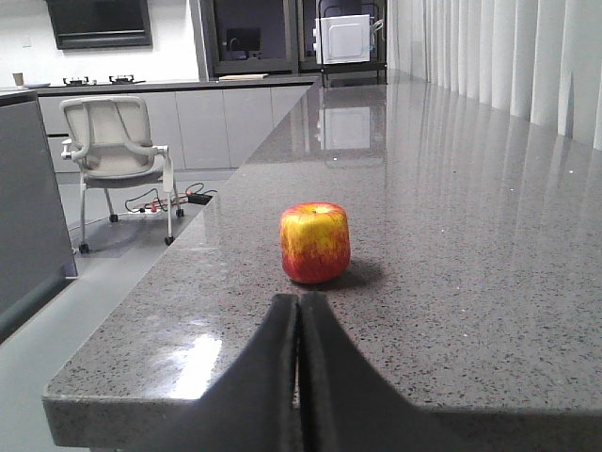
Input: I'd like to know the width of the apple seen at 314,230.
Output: Something like 5.9cm.
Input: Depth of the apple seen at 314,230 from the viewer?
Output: It's about 39.5cm away.
